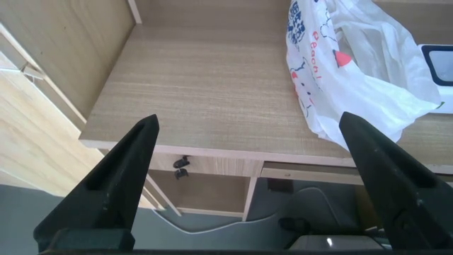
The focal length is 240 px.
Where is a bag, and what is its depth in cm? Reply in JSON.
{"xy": [354, 71], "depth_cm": 27.7}
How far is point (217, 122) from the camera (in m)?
0.379
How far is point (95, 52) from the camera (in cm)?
42.1
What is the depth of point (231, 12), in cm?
55.3
